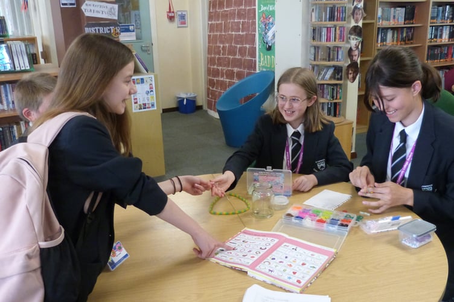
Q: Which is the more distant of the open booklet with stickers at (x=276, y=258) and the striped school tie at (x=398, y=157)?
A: The striped school tie
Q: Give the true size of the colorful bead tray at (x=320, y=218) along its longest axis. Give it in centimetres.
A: 25.6 cm
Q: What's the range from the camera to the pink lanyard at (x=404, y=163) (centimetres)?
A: 245.4 cm
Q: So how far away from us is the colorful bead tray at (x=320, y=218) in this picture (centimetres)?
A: 225.4 cm
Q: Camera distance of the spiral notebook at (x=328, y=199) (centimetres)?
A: 246.1 cm
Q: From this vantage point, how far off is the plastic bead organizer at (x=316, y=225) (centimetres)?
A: 223.1 cm
